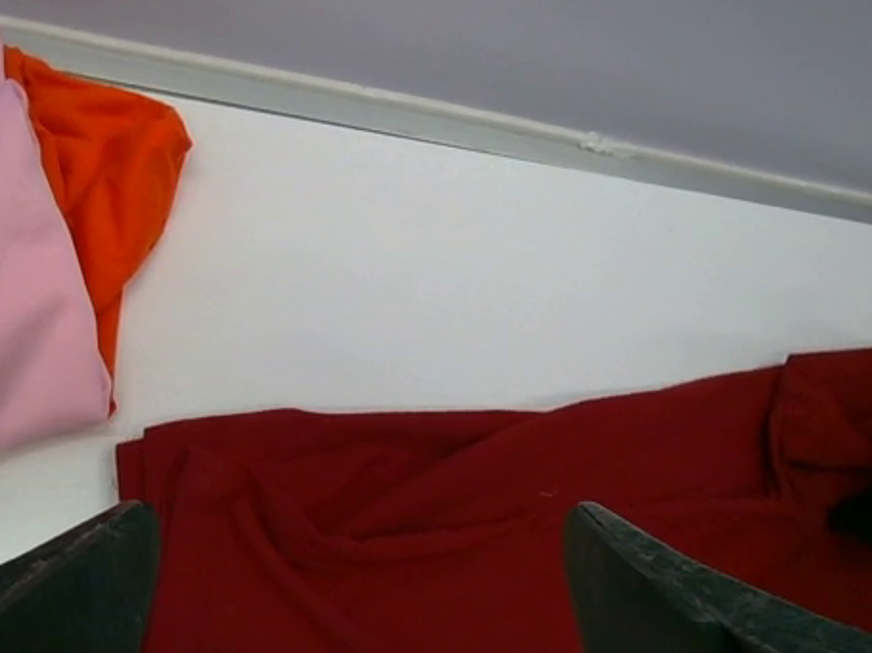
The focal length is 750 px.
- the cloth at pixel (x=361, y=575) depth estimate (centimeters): 39
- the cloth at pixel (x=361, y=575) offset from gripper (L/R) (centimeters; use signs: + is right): -1
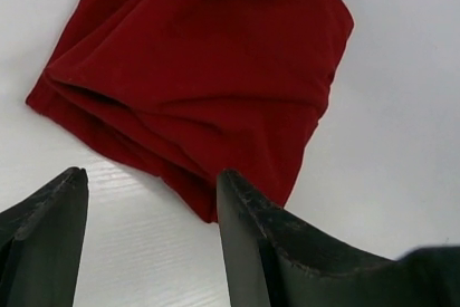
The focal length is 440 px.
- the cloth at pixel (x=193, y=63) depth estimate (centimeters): 28
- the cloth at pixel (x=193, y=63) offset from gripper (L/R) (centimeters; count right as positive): 2
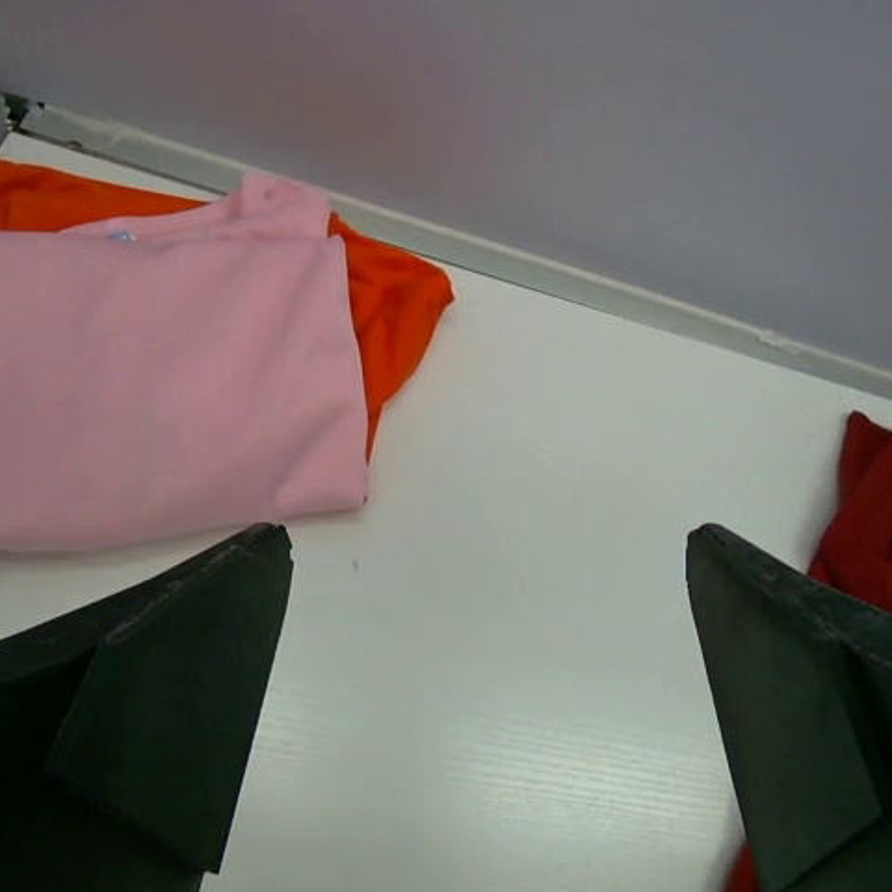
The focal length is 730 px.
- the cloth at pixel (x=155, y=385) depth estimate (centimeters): 38
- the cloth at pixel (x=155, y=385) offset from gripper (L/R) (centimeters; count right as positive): -18
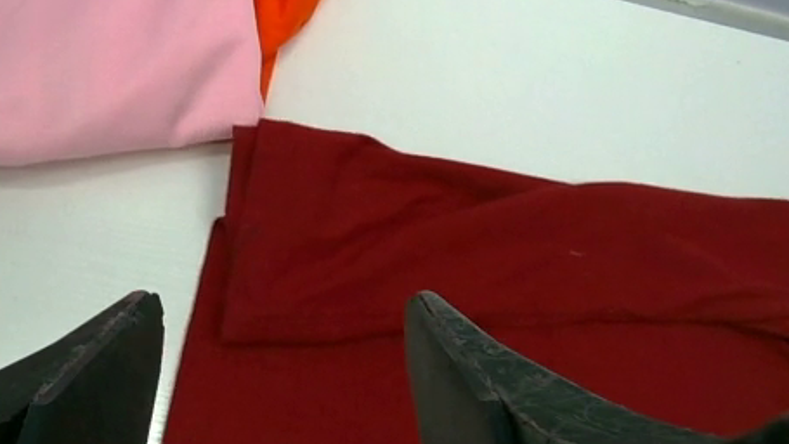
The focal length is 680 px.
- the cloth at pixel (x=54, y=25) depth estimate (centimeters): 39
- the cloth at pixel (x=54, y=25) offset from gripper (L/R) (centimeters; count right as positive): -14
